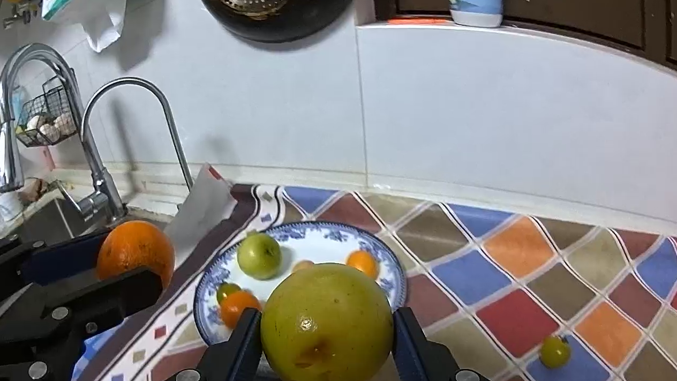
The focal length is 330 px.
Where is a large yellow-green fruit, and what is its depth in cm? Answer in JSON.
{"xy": [326, 325], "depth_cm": 9.7}
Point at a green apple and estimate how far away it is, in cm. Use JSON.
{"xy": [257, 249], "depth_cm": 33.9}
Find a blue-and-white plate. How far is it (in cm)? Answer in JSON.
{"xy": [320, 242], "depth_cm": 39.5}
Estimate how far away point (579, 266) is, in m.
0.301
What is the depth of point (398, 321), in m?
0.106
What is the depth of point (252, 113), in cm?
43.1
